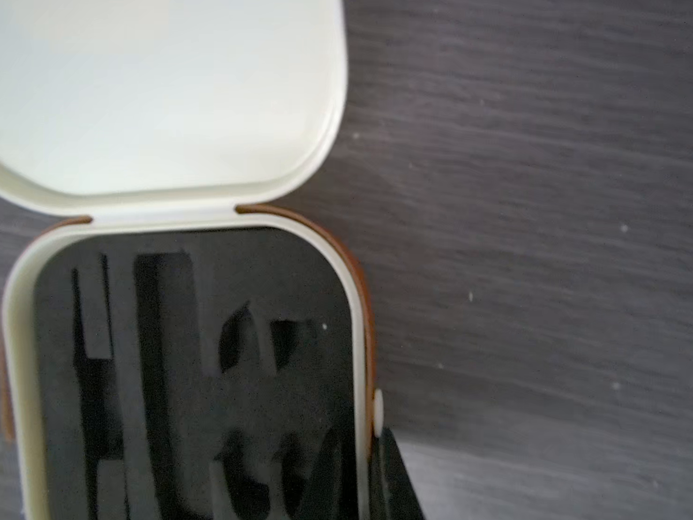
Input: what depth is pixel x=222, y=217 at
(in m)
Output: 0.086 m
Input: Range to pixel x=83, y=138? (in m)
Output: 0.090 m
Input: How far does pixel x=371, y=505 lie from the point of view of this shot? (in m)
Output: 0.064 m
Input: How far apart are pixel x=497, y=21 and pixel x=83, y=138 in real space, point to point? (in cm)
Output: 12.2 cm
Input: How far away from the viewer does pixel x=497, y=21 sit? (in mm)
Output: 93 mm
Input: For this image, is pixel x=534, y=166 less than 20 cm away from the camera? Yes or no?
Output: yes
